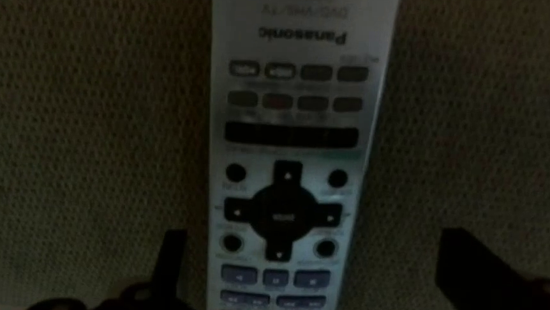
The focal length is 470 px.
Find the depth of pixel (94,206).
A: 0.178 m
B: 0.087 m
C: 0.367 m
=> A
How far is pixel (547,229) from where the picture was taken?
A: 0.293 m
B: 0.194 m
C: 0.129 m
D: 0.442 m
=> B
Let me know whether pixel (79,108) is farther from the camera than 0.28 m.
A: No
B: Yes
=> A
Pixel (79,108) to pixel (547,229), how far?
A: 0.185 m
B: 0.101 m
=> A
